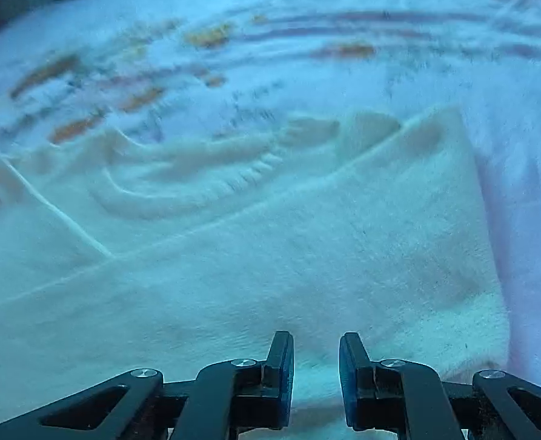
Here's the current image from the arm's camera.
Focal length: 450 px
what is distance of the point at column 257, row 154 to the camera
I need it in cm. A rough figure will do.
About 30 centimetres
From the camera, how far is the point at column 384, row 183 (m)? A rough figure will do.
About 0.25 metres
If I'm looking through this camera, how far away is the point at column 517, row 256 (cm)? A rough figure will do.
About 20 centimetres
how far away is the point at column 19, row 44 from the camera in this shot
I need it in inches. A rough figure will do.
About 34 inches
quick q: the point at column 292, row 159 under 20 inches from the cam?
Yes
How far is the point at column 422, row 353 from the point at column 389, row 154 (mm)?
About 127 millimetres
